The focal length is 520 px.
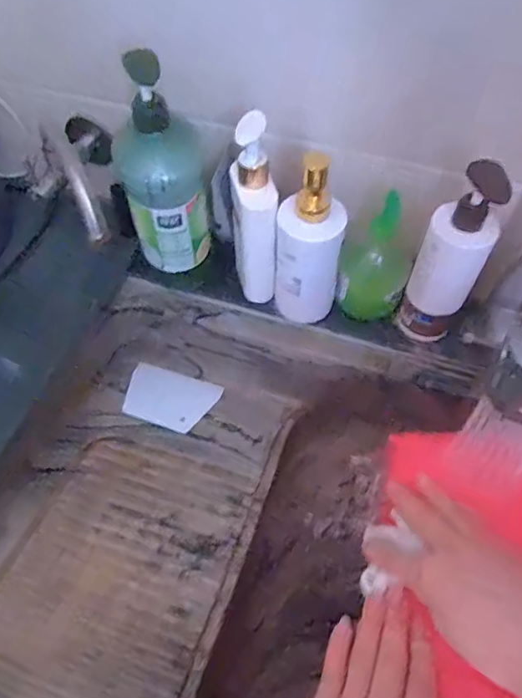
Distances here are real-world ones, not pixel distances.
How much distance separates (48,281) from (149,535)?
0.357m

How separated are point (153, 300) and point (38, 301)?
0.497 ft

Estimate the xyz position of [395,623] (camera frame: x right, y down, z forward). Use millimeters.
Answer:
(91, 185, 350)

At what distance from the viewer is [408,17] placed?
0.655 meters

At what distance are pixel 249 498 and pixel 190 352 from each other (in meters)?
0.219

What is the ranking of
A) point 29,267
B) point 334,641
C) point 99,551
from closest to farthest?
point 334,641 → point 99,551 → point 29,267

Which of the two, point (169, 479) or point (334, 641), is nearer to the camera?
point (334, 641)

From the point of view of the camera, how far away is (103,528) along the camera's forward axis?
0.569 meters

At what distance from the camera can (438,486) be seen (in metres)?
0.396

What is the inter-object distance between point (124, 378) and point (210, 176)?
0.971 feet

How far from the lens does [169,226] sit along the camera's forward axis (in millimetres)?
580

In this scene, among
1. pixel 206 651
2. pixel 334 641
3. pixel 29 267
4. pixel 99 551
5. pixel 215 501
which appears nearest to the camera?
pixel 334 641

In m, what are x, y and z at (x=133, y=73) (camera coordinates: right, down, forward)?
(-0.116, -0.250, 0.470)

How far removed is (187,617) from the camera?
51.7 centimetres

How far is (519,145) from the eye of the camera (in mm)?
650

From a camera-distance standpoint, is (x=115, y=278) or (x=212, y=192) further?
(x=115, y=278)

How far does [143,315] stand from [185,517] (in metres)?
0.276

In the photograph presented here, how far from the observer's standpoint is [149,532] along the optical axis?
0.573 meters

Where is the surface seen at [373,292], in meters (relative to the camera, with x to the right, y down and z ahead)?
(0.137, -0.069, 0.628)

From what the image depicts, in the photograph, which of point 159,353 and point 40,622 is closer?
point 40,622

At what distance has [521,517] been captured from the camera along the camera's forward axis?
374 millimetres

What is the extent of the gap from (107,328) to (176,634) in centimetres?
38.4

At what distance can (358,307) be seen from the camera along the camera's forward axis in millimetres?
637
